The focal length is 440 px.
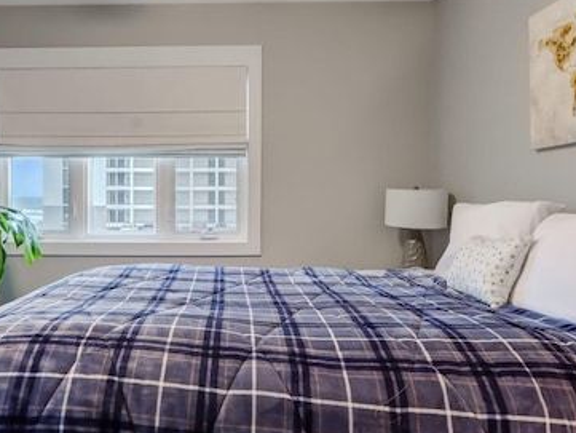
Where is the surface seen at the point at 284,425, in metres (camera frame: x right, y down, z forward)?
(-0.02, 0.47, 1.04)

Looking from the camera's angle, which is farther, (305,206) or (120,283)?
(305,206)

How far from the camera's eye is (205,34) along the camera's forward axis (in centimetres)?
303

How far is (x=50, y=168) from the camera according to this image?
3.02 metres

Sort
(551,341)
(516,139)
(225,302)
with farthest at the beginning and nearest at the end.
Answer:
(516,139), (225,302), (551,341)

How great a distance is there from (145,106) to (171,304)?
1.97 meters

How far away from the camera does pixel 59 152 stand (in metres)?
2.92

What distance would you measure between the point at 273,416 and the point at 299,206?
2268 millimetres

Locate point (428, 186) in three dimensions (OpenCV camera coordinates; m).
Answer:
(0.95, -0.22, 3.34)

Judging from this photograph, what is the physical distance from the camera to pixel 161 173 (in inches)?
124

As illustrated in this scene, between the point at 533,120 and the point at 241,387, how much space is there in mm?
1934

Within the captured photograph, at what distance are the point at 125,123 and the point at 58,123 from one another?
0.49 meters

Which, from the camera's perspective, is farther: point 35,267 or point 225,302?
point 35,267

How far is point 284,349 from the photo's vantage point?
115 centimetres

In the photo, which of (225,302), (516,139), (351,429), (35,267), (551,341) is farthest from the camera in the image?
(35,267)

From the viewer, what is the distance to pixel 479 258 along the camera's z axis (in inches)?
70.9

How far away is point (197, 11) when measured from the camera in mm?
3008

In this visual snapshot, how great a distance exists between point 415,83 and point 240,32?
1.29m

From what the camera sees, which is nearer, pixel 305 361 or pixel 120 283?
pixel 305 361

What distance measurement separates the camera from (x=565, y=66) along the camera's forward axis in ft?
6.78

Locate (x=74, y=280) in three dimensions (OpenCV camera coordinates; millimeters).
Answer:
(-895, 268, 1738)

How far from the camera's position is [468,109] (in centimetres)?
287

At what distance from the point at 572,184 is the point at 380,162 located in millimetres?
1334
